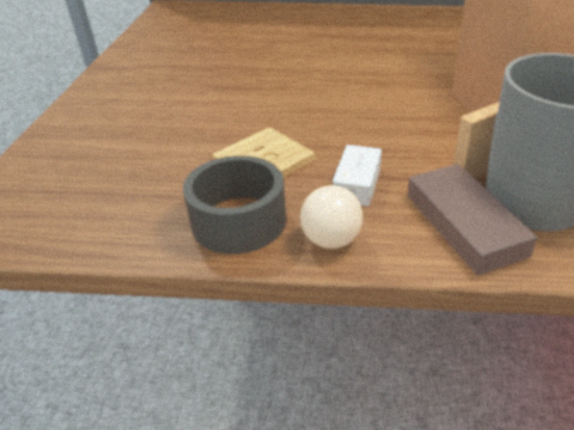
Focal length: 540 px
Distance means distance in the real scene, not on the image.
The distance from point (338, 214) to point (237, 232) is 93 mm.
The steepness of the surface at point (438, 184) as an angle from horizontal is 0°.
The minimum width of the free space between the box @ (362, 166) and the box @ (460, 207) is 36 mm.
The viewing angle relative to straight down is 50°.
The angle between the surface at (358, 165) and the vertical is 90°.
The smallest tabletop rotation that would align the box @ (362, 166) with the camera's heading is 20°.
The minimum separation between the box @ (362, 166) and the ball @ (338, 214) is 29 mm.
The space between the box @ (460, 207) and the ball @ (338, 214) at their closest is 70 mm.
